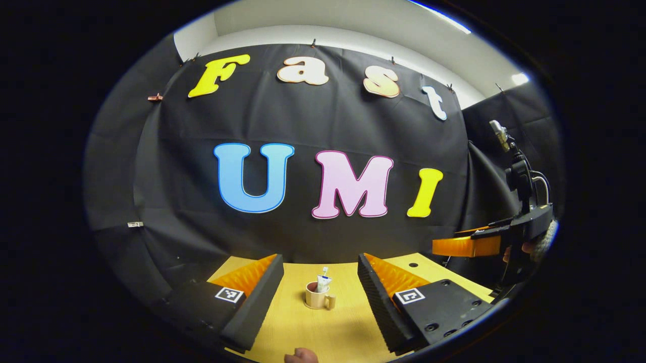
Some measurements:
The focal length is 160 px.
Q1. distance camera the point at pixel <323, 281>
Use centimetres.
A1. 40cm

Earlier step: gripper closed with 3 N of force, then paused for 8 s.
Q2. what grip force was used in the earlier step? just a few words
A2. 3 N

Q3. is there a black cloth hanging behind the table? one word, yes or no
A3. Yes

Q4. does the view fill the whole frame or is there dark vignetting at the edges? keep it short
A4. Dark vignetting around a round fisheye view.

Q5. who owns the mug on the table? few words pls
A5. Can't tell from the photo.

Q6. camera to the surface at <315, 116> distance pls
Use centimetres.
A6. 61cm

